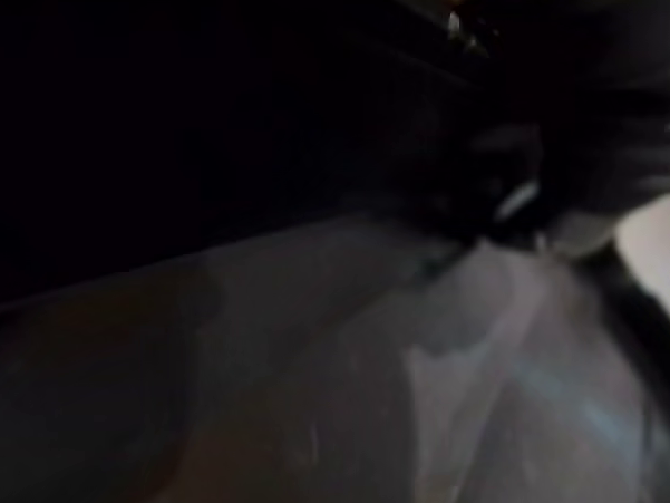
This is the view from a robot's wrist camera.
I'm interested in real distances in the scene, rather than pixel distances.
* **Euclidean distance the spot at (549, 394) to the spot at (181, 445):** 9.5 cm.
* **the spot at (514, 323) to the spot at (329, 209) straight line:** 6.5 cm.
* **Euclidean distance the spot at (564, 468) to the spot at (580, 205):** 6.4 cm.
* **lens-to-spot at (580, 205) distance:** 7.0 cm.
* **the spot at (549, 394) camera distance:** 9.1 cm.
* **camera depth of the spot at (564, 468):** 7.8 cm.
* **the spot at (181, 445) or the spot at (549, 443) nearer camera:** The spot at (181, 445).
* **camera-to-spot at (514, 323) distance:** 9.8 cm.
